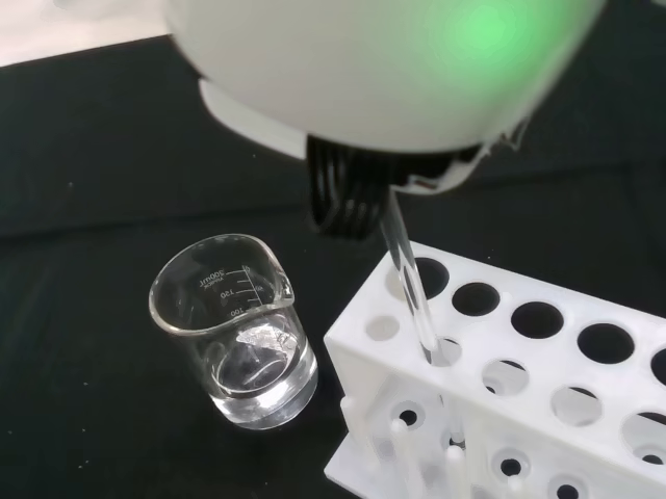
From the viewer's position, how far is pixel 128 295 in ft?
1.56

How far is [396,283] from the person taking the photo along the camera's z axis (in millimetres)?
310

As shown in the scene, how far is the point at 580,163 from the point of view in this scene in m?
0.47

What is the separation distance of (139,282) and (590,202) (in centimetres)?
33.0

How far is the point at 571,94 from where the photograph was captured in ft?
1.72

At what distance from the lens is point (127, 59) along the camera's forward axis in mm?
751

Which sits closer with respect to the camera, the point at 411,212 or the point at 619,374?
the point at 619,374

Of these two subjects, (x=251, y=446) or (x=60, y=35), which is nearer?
(x=251, y=446)

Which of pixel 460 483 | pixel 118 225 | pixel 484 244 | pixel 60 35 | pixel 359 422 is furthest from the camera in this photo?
pixel 60 35

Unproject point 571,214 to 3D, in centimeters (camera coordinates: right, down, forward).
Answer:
(16.0, -2.4, 43.5)

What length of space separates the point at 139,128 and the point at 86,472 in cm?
36.6

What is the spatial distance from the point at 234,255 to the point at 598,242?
9.21 inches

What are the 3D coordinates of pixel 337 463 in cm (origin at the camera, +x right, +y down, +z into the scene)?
(0.1, 11.5, 34.4)

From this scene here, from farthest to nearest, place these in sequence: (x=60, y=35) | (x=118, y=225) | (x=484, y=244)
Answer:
(x=60, y=35) → (x=118, y=225) → (x=484, y=244)

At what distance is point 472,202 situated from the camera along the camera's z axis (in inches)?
18.25

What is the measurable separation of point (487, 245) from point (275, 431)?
0.611 feet

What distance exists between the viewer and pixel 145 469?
371mm

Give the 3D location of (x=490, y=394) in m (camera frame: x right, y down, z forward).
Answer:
(0.063, 0.059, 0.259)

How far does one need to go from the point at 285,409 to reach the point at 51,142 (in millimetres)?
442

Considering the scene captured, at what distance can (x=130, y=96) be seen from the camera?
68.8cm

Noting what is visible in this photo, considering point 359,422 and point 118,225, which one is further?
point 118,225

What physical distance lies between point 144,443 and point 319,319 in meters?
0.13

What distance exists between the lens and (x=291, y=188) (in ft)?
1.71
